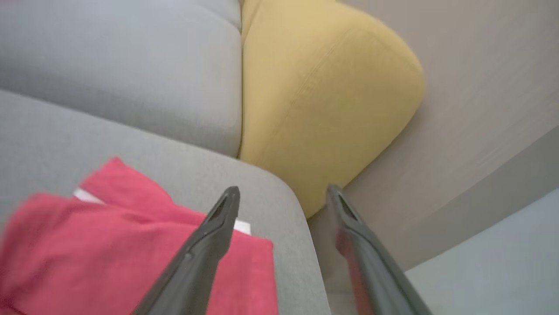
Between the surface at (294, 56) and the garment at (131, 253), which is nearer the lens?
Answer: the garment at (131, 253)
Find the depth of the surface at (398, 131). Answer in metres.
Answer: approximately 0.497 m
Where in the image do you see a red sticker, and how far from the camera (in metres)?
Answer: red sticker not found
